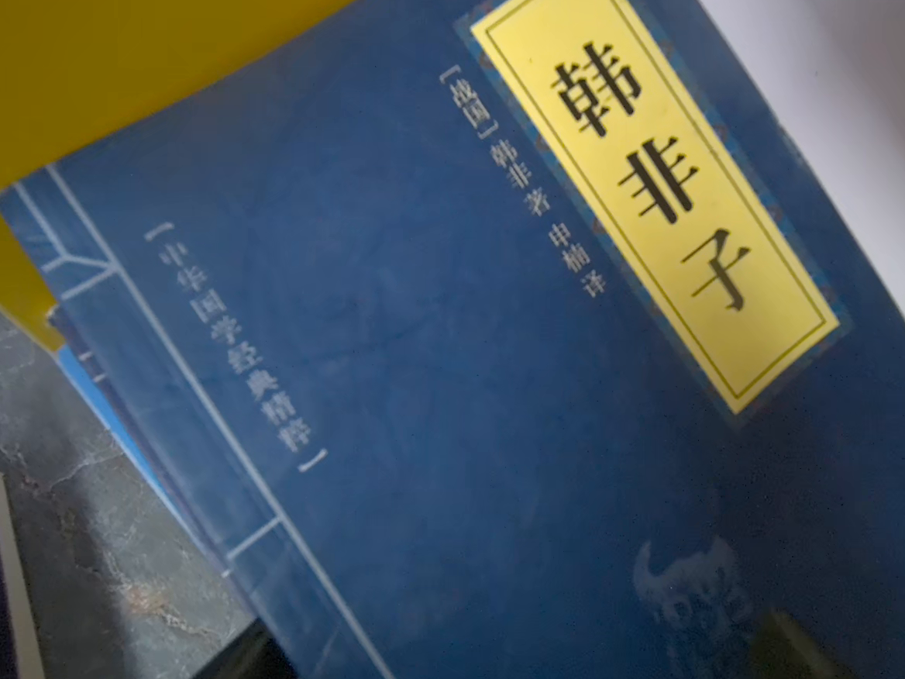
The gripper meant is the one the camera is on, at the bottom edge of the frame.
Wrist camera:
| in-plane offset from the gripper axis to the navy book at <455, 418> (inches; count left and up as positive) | (0.4, 1.3) |
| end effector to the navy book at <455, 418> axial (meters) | 0.016 |
